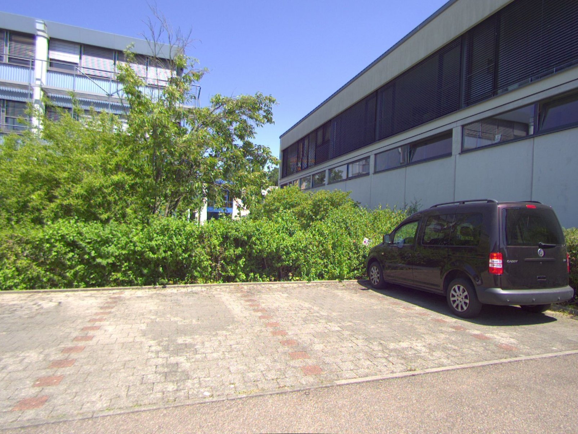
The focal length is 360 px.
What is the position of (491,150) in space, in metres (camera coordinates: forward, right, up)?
(10.96, 6.31, 1.97)

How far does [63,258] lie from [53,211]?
128cm

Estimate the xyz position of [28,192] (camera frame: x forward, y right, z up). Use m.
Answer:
(8.04, -5.78, 0.53)

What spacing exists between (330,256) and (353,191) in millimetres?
10814

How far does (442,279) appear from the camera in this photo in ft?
19.9

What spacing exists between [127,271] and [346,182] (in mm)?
14723

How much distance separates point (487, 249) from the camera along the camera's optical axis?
528cm

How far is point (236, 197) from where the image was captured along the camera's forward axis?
36.1 ft

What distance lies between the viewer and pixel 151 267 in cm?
794

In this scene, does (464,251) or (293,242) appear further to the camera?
(293,242)

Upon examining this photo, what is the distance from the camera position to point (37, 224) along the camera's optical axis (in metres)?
7.42

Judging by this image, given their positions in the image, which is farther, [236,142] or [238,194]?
[236,142]

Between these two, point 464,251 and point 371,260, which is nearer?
point 464,251

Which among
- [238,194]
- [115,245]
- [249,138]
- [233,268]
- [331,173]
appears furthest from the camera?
[331,173]

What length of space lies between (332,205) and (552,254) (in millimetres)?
11184

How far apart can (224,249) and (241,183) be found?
2983mm

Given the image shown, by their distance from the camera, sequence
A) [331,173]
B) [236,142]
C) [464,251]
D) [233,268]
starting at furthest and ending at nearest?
[331,173] > [236,142] > [233,268] > [464,251]

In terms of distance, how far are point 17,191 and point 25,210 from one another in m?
0.51

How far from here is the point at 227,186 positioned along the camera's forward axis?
10.9 meters

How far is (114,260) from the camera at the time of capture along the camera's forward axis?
307 inches

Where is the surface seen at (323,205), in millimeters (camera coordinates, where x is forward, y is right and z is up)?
(17449, 1683, 513)

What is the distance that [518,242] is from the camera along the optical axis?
527 cm

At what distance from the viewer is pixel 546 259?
5348 mm
